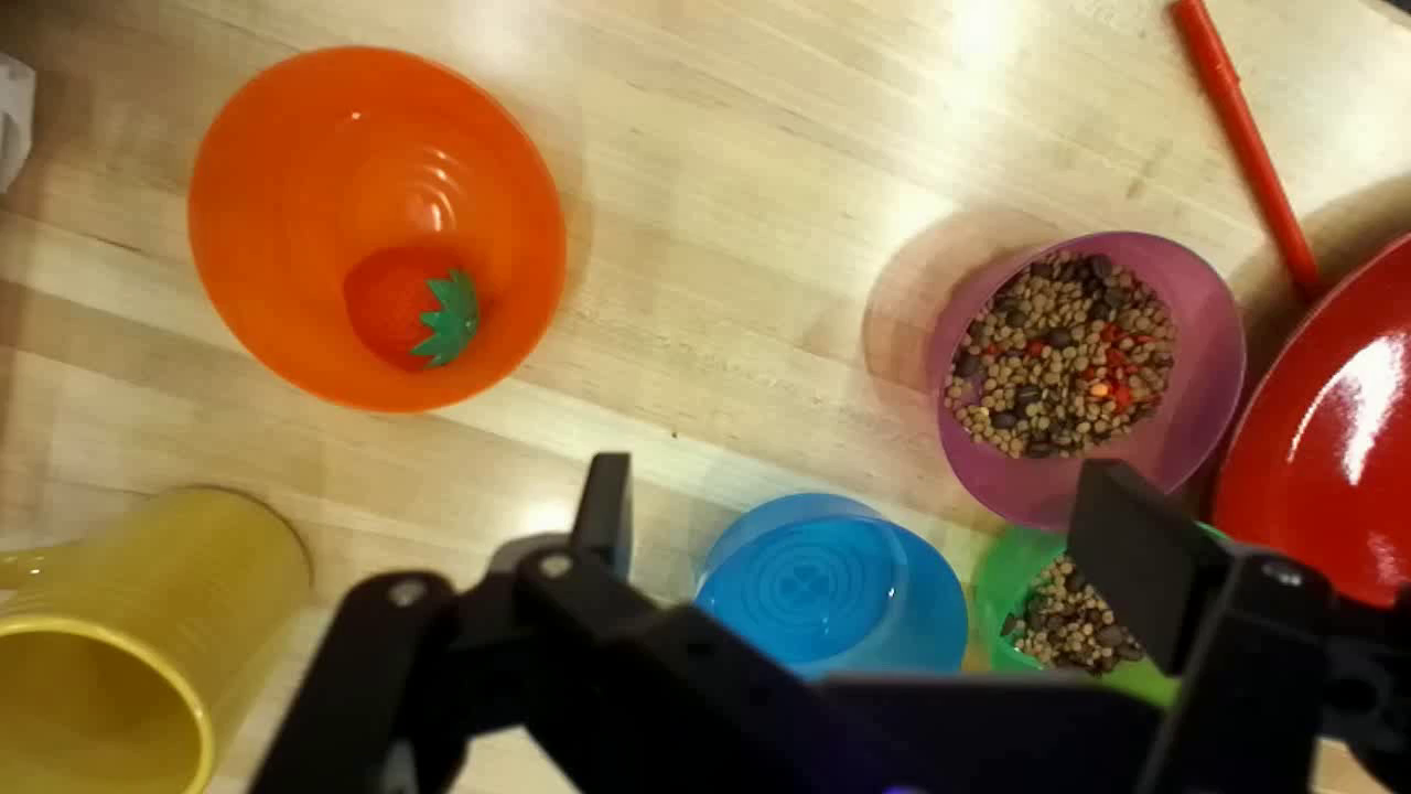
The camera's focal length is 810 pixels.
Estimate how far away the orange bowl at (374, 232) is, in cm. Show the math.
Actual span ≈ 12.0 cm
Edge pixels: (298, 387), (455, 73)
Span in the image = √((455 - 298)² + (387 - 73)²) = 351 px
Depth = focal length × actual span / span in the image = 810 × 12.0 / 351 = 27.7 cm
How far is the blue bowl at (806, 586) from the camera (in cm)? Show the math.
Actual span ≈ 11.3 cm
Edge pixels: (726, 530), (960, 663)
Span in the image = √((960 - 726)² + (663 - 530)²) = 269 px
Depth = focal length × actual span / span in the image = 810 × 11.3 / 269 = 34.0 cm
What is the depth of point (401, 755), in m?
0.084
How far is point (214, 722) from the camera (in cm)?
25.8
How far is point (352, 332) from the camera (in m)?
0.301
